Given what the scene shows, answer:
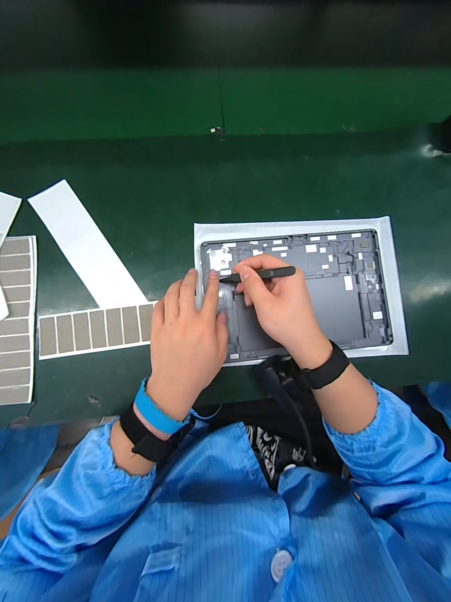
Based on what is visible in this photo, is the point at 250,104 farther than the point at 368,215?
Yes

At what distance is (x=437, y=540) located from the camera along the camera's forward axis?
19.7cm

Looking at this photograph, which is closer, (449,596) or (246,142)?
(449,596)

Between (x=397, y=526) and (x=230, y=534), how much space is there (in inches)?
6.69

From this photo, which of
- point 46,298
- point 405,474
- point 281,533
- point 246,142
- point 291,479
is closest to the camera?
point 281,533

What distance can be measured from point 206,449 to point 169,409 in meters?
0.138

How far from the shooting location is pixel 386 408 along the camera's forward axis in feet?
0.836

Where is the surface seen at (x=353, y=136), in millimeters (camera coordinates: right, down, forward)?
(198, -254, 348)

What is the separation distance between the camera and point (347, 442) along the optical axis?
0.271m

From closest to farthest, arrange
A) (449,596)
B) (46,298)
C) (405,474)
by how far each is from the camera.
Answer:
(449,596) < (405,474) < (46,298)

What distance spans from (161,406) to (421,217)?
1.504 ft

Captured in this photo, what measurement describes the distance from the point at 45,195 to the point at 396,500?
0.575 m

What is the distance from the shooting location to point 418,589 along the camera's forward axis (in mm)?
168

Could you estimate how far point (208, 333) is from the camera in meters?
0.262

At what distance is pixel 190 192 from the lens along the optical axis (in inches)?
12.98

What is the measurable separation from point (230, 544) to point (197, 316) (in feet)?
0.670

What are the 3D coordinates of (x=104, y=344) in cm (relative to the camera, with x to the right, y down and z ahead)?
(-16.1, 5.8, 30.1)

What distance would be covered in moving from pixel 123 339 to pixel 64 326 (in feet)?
0.269

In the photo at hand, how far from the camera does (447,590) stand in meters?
0.159

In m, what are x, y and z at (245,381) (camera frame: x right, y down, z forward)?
(0.027, 0.109, 0.304)

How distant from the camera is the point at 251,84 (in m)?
0.545

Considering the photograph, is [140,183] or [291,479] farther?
[140,183]

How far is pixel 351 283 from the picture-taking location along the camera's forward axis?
326 mm
